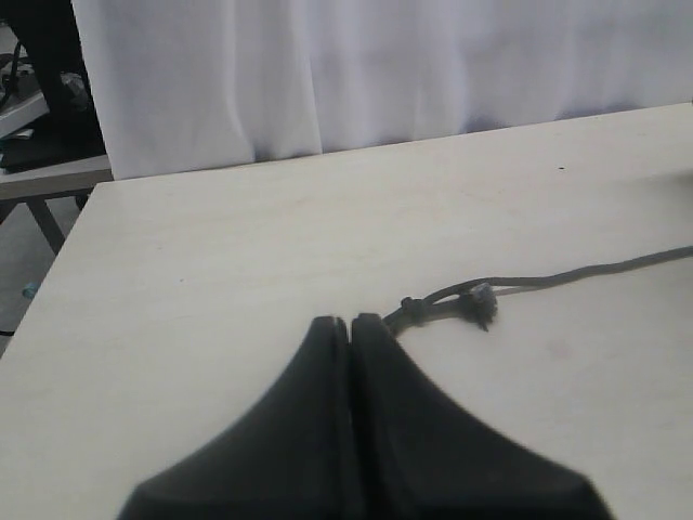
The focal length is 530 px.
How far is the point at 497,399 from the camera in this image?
336 millimetres

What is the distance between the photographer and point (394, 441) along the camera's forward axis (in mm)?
66

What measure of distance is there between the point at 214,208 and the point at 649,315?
1.339 ft

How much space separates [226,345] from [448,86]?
1.374 feet

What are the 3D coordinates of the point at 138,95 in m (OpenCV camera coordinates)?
(-0.219, -0.148, 0.569)

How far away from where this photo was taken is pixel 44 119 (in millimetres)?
711

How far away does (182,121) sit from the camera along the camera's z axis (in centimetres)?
59.9

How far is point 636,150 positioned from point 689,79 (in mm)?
178

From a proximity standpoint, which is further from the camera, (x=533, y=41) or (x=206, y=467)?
(x=533, y=41)

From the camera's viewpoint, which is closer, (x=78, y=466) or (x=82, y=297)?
(x=78, y=466)

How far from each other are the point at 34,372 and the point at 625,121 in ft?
2.274

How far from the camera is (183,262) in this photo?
485 mm

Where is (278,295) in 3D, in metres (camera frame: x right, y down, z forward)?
(-0.054, 0.049, 0.436)

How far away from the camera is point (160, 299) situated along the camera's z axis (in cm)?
44.2

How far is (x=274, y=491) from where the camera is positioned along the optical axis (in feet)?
0.176

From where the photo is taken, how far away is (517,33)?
0.624 metres

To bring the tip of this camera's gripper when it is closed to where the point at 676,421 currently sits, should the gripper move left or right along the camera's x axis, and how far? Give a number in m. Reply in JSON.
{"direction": "right", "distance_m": 0.192}

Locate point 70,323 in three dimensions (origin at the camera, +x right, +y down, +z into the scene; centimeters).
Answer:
(-21.6, 6.9, 42.4)

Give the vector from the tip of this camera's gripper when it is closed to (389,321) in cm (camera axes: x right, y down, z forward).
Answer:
(3.2, 3.2, 27.9)

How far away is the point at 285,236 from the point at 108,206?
21.5cm

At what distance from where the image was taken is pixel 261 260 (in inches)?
18.84

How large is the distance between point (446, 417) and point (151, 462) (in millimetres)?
293

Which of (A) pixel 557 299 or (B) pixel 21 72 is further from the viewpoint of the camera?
(B) pixel 21 72

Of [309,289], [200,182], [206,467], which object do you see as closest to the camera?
[206,467]

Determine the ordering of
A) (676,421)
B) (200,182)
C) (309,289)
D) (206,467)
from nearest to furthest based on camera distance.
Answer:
(206,467) < (676,421) < (309,289) < (200,182)

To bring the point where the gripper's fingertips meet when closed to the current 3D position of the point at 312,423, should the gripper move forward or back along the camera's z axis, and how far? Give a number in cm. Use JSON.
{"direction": "back", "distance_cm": 4.7}

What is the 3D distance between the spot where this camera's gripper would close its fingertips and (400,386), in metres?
0.038
